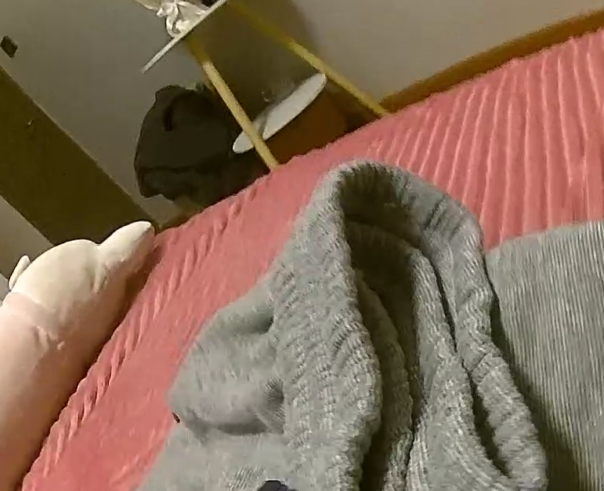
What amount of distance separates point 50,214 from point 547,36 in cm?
253.2

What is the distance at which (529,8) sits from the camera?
1663mm

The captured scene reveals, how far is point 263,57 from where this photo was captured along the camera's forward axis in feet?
7.041

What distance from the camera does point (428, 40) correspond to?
6.180ft

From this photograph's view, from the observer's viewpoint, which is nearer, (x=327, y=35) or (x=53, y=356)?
(x=53, y=356)

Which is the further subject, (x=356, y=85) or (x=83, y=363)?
(x=356, y=85)

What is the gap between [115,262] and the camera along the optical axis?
65.5 centimetres

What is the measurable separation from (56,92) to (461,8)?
1942 millimetres

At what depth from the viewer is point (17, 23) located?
2441 mm

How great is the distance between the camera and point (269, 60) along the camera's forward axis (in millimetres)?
2147

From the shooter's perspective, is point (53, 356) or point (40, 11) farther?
point (40, 11)

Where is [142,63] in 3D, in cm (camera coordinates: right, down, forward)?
(-69.6, -79.2, 238.8)

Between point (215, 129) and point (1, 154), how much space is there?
61.16 inches

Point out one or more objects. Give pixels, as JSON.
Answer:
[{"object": "small round side table", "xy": [199, 28]}, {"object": "bunched waistband", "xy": [384, 334]}]

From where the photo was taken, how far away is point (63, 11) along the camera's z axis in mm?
2318

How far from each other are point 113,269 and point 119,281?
15mm

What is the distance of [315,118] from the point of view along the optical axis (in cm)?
202.6

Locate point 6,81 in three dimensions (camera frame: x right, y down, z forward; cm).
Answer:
(-162.1, -94.5, 284.2)
